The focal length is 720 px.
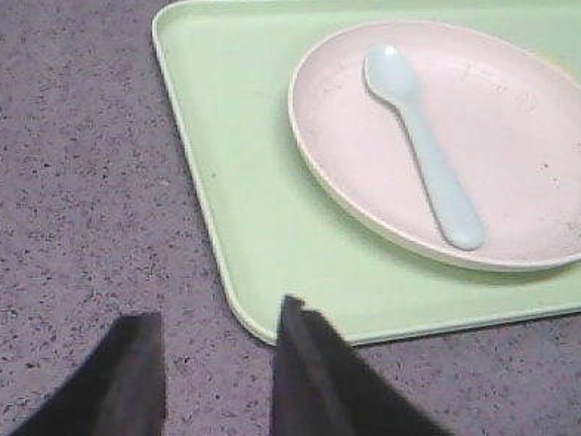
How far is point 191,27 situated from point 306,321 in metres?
0.401

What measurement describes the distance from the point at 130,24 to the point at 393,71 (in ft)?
0.578

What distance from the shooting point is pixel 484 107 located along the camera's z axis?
47.6cm

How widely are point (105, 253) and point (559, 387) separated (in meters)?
0.222

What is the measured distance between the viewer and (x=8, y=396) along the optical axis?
293 mm

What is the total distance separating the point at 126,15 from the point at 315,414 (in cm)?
43.6

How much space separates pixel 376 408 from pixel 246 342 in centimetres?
25.2

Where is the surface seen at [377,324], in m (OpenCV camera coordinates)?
(0.041, 0.051, 0.354)

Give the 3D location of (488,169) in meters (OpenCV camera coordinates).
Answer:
(0.115, -0.029, 0.438)

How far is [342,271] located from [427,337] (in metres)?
0.051

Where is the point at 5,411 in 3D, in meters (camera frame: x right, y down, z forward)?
(-0.115, 0.079, 0.289)

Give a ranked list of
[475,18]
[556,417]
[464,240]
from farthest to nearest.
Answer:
1. [475,18]
2. [464,240]
3. [556,417]

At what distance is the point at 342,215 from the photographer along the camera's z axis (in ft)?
1.302

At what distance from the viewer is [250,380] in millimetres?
323

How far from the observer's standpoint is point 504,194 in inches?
16.78

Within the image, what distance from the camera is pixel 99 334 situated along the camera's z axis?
1.050ft

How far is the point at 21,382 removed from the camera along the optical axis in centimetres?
29.8

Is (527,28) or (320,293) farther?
(527,28)

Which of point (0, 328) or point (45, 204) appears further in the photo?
point (45, 204)

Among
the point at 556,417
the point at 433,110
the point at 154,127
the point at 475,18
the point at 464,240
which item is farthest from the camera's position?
the point at 475,18

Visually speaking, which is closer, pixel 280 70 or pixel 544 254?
pixel 544 254

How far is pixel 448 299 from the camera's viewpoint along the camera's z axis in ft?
1.224

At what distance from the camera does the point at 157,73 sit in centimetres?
44.6
